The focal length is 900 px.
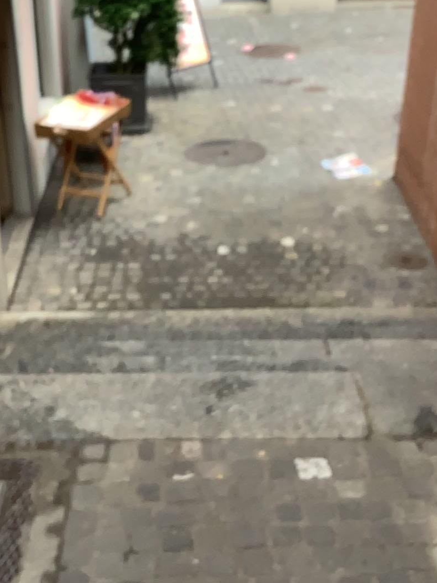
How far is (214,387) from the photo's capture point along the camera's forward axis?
3.34 metres

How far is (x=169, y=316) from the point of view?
15.7ft

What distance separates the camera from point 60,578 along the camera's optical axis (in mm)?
2504

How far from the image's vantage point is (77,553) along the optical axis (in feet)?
8.47

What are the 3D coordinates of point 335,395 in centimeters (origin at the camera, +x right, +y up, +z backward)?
(42, -37, -328)

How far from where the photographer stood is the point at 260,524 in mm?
2693

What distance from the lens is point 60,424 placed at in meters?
3.11

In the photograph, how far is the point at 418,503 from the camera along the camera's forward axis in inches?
109

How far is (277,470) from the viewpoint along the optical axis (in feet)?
9.56

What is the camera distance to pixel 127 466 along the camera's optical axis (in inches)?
115
